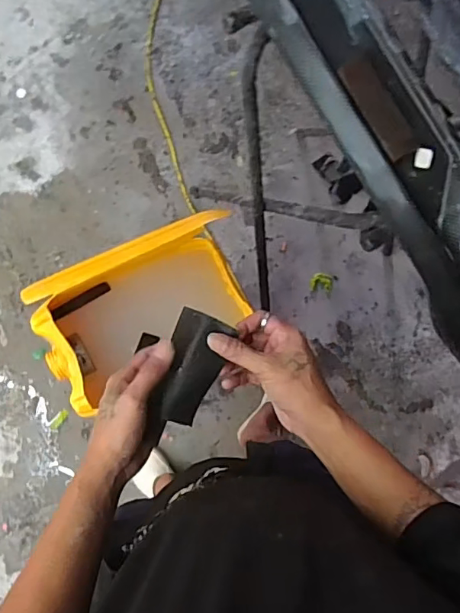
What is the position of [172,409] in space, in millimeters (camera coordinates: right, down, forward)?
(-58, 105, 509)

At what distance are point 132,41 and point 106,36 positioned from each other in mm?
82

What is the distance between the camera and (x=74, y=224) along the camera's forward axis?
5.043ft

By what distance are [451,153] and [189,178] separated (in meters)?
0.996

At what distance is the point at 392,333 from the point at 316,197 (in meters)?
0.487

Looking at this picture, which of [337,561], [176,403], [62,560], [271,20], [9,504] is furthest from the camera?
[9,504]

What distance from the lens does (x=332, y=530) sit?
1.220ft

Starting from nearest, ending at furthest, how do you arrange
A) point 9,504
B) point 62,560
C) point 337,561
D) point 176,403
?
point 337,561 → point 62,560 → point 176,403 → point 9,504

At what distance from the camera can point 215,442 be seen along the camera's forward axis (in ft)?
4.694

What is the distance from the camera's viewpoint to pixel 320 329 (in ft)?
5.118

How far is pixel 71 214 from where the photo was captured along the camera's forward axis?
1.535 meters

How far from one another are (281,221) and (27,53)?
93.2 cm

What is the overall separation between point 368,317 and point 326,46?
3.078ft

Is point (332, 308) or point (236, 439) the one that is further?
point (332, 308)

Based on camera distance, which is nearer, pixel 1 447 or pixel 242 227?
pixel 1 447

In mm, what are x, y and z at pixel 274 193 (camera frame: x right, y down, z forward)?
(137, -352, 1680)

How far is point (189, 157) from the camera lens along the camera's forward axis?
5.399 ft

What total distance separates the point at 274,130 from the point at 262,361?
134.3cm

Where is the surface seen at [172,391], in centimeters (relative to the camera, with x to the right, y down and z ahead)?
(-5.9, 8.7, 50.9)

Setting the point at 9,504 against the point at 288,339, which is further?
the point at 9,504

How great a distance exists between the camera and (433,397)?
1.556 m

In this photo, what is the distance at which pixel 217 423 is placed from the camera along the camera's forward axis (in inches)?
57.32

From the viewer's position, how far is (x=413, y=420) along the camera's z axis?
60.23 inches
